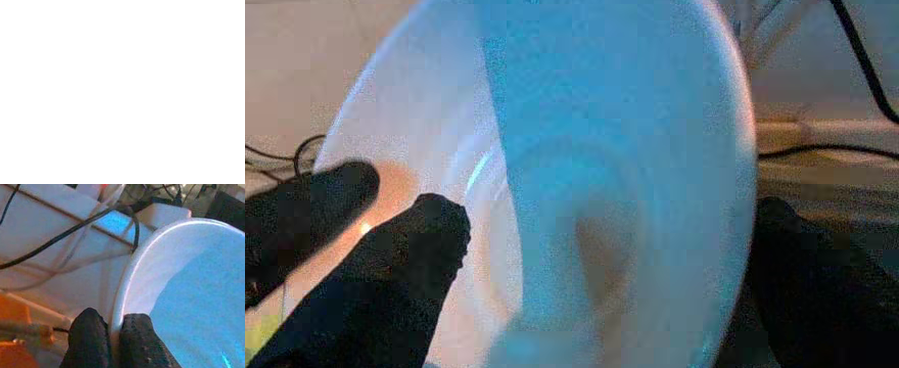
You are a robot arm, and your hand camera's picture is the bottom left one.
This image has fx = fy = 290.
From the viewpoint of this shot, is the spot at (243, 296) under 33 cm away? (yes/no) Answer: Yes
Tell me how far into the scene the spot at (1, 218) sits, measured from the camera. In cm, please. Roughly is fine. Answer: 43 cm
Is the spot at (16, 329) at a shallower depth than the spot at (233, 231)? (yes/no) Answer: No
